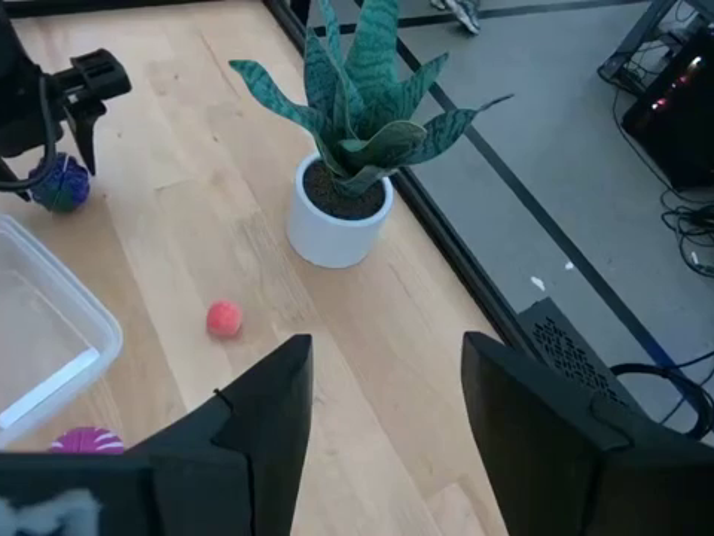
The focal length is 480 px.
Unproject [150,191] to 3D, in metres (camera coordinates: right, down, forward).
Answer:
(-0.211, -0.078, 0.483)

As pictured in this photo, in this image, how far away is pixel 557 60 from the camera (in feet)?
8.362

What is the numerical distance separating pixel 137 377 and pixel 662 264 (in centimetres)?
202.6

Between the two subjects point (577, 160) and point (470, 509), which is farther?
point (577, 160)

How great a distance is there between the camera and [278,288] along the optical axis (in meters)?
0.460

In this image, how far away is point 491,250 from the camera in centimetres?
171.8

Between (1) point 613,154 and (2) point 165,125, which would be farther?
(1) point 613,154

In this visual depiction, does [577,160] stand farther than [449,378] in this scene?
Yes

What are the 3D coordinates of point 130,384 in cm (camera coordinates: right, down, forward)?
(-18.3, 9.4, 37.9)

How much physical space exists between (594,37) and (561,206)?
1459mm

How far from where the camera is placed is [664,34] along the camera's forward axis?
2.374m

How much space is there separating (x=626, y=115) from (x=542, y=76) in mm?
445

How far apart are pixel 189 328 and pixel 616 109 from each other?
8.533 ft

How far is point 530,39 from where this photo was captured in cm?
260.1

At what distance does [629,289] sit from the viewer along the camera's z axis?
177.2 cm

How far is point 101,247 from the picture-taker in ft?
1.433

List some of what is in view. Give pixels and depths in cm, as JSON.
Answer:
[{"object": "berry", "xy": [61, 182], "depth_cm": 41.2}]

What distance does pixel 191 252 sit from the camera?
0.457 metres
